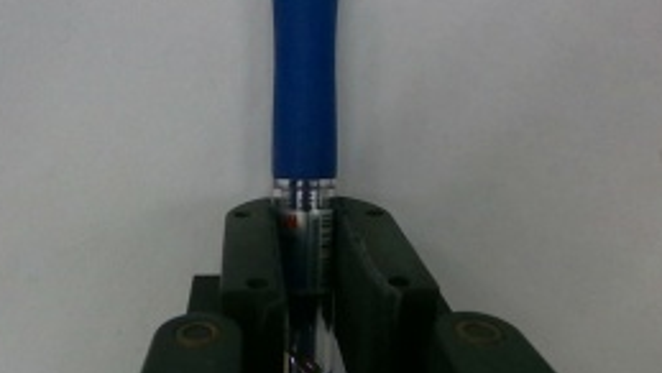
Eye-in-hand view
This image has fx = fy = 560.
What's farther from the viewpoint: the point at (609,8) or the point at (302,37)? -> The point at (609,8)
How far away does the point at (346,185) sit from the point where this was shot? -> 112 mm
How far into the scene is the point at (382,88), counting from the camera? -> 112 mm
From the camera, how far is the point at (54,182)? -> 105 mm
